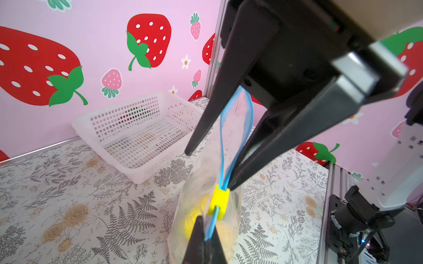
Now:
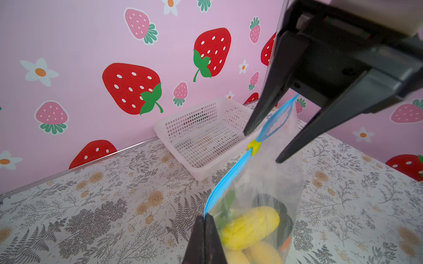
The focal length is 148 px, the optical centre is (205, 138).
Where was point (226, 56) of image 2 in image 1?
[167, 47]
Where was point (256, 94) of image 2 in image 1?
[200, 91]
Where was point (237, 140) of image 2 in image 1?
[182, 136]
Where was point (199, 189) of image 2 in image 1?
[139, 194]
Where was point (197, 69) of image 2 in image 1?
[133, 56]
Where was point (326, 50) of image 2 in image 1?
moved
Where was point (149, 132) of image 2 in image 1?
[68, 130]
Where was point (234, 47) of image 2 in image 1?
[175, 39]
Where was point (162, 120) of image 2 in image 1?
[86, 114]
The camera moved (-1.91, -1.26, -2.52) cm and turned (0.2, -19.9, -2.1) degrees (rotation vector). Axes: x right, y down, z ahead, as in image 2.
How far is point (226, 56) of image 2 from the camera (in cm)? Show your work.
Match in image 1: (167, 47)
Lens distortion: small, but non-square pixels can throw off triangulation
Depth ≈ 65.7 cm
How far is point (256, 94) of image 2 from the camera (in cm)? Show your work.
Match in image 1: (200, 91)
Lens distortion: small
Without the rotation = (200, 91) rotated by (-0.2, 19.9, 2.1) degrees = (255, 90)
Parallax in y = 90 − 94 = -4 px, too small to triangulate
Depth ≈ 90.7 cm
